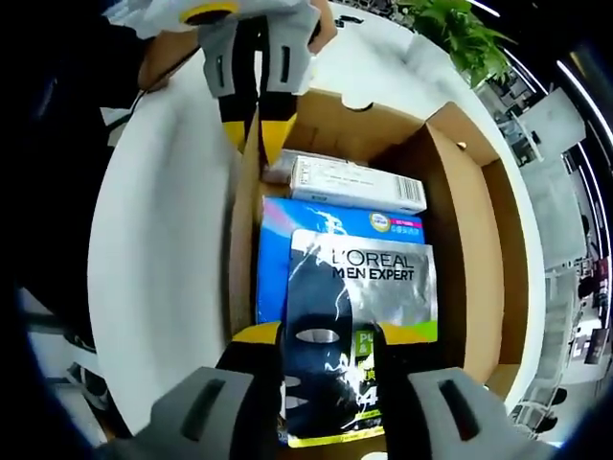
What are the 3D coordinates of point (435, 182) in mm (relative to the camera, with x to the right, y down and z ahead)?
(106, -47, 160)

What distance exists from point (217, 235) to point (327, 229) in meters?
0.110

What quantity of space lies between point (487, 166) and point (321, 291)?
0.302 metres

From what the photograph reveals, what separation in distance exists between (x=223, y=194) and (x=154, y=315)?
0.484 feet

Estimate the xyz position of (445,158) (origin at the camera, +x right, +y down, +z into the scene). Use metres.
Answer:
(0.123, -0.073, 0.159)

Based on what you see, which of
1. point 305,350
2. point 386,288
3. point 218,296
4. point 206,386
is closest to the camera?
point 206,386

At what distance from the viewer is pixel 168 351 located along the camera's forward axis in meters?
0.132

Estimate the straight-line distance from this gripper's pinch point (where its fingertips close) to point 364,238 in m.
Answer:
0.059

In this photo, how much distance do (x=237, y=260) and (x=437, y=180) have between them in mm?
175

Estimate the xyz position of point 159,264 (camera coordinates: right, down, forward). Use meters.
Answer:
(-0.159, 0.030, 0.153)

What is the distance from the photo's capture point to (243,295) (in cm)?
12.1

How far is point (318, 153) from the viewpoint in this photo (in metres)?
0.214

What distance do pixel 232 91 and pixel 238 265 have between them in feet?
0.406

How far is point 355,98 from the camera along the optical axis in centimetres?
28.1

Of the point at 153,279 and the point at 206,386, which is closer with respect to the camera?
the point at 206,386

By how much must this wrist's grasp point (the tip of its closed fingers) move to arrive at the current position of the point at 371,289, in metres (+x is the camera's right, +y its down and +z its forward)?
(0.024, -0.017, 0.005)

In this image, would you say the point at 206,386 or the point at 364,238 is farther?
the point at 364,238

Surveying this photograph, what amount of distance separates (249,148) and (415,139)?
16.3 centimetres

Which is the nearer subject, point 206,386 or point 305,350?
point 206,386

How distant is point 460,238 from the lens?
135 millimetres

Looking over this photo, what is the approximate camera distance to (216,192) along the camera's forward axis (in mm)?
187

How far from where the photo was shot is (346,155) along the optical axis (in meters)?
0.219

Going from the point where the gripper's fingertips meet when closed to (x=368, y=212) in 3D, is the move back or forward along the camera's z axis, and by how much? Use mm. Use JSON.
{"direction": "forward", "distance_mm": 26}

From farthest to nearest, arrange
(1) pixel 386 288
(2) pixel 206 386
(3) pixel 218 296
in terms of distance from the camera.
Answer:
(3) pixel 218 296 → (1) pixel 386 288 → (2) pixel 206 386

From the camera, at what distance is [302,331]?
0.378ft

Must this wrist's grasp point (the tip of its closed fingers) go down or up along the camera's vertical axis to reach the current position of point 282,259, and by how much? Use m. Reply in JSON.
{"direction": "up", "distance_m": 0.039}

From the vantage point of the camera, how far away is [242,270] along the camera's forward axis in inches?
4.87
